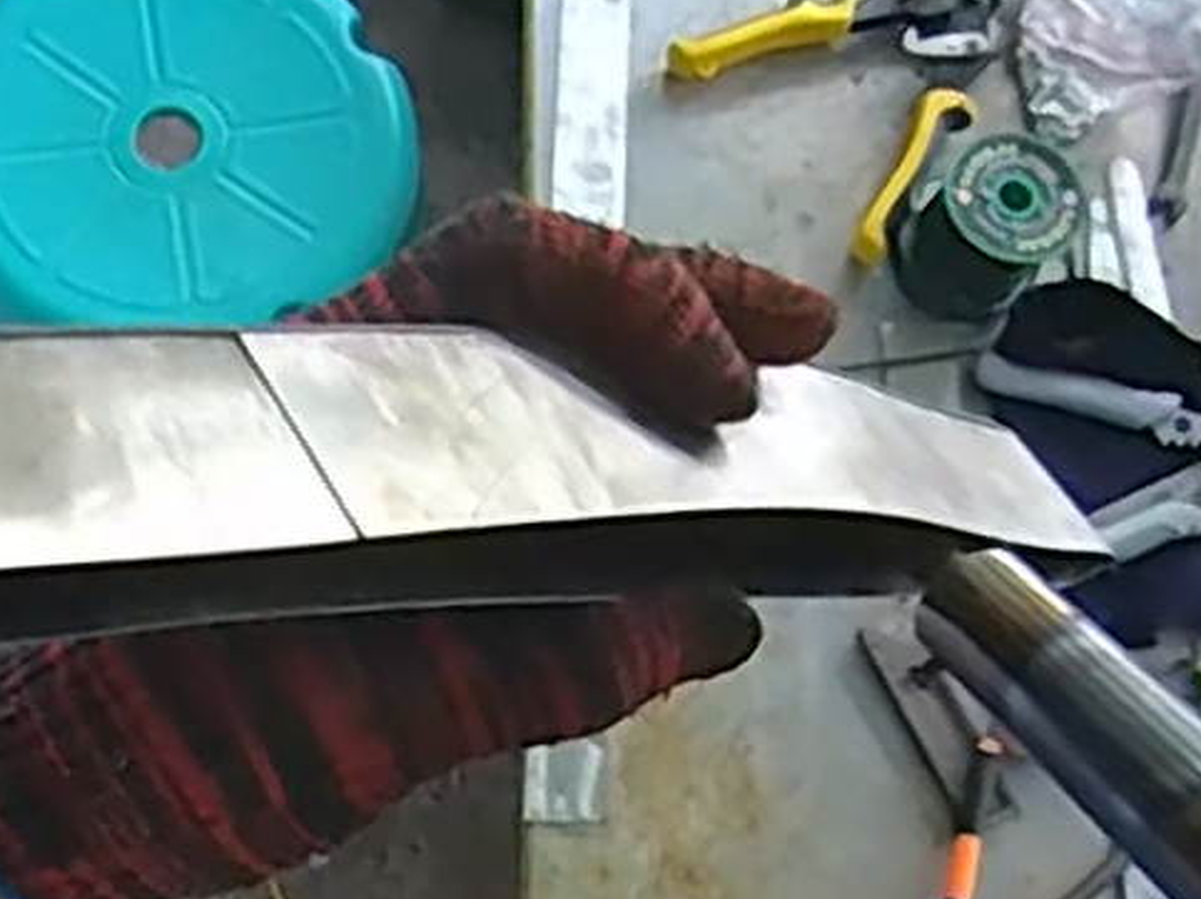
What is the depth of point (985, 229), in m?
0.784
